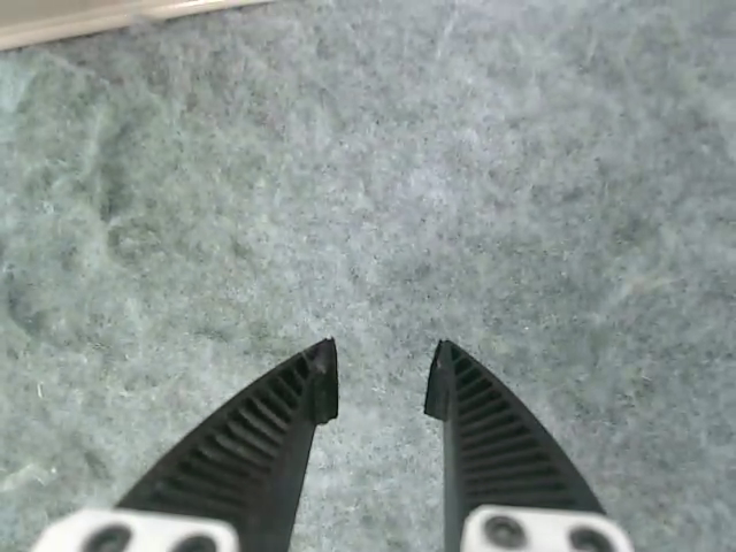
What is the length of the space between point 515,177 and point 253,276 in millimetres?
88

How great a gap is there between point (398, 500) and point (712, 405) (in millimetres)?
95

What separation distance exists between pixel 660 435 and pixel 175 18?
0.652ft

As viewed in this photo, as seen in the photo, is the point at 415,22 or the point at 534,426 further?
the point at 415,22

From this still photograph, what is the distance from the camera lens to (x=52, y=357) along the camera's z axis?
0.179 meters

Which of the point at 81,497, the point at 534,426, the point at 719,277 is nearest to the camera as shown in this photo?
the point at 534,426

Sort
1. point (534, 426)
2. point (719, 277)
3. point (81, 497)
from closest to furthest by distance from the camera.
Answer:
point (534, 426) < point (719, 277) < point (81, 497)

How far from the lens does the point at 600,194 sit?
0.155m

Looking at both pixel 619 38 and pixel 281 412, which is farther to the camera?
pixel 619 38

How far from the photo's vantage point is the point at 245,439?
0.312ft

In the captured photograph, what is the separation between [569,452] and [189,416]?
0.391 feet

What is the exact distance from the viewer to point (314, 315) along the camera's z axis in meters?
0.166

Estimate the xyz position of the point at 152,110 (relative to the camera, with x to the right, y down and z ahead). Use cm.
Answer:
(-7.1, -5.3, 17.5)

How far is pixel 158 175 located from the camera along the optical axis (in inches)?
6.87

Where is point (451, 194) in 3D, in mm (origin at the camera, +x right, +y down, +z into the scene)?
(27, -23, 161)

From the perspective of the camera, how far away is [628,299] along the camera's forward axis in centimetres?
15.3

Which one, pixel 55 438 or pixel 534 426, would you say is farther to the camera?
pixel 55 438

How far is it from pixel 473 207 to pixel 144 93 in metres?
0.115

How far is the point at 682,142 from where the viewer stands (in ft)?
0.496

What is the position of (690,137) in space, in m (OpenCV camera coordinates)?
(0.094, -0.038, 0.151)

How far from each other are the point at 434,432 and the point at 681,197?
0.328ft

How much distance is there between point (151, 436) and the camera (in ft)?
0.569

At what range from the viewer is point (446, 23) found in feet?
0.531
